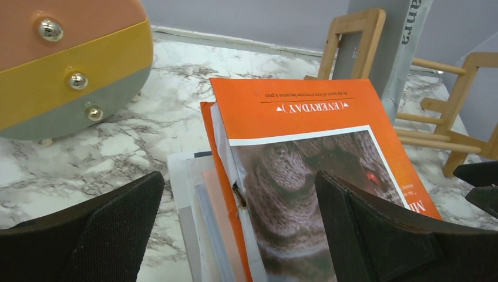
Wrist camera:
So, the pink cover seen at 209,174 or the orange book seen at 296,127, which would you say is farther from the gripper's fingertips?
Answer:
The orange book
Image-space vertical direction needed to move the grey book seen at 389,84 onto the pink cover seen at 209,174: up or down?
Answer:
Down
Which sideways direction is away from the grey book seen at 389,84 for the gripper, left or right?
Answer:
Left
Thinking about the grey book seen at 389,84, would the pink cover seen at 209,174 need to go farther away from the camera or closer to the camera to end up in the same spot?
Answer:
Farther
